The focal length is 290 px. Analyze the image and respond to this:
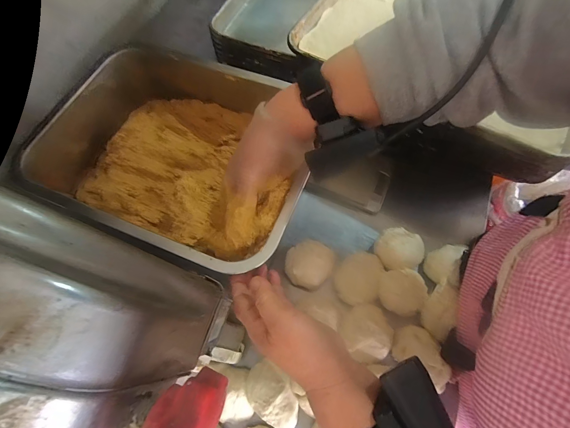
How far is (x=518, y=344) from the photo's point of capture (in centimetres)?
19.1

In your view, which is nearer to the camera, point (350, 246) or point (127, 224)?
point (127, 224)

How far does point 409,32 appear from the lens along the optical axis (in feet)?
0.694

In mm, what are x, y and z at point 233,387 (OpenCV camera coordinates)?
(-63, 212, 360)

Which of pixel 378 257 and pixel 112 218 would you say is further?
pixel 378 257

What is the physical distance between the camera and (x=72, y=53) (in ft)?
1.986

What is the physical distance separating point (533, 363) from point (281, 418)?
0.268 metres

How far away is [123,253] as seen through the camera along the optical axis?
15.0cm

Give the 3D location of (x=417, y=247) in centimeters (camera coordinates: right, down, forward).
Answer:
(18.7, 4.7, 41.6)

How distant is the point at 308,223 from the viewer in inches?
18.63

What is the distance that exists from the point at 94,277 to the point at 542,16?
28.9cm

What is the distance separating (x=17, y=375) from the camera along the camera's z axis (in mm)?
83

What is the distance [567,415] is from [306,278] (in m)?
0.282

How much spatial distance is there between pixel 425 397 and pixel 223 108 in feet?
1.450

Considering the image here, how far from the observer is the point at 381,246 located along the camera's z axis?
420mm

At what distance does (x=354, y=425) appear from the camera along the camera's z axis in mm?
223

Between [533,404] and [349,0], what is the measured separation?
1.809ft

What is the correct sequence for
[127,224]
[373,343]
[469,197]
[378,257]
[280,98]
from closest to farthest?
[280,98], [127,224], [373,343], [378,257], [469,197]

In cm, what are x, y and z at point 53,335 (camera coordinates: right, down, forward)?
(-7.0, 3.7, 8.9)

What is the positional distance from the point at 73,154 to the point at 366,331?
477mm

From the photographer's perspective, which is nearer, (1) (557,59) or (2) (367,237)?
(1) (557,59)

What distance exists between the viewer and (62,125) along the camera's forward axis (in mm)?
408

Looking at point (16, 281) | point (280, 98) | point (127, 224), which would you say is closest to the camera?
point (16, 281)
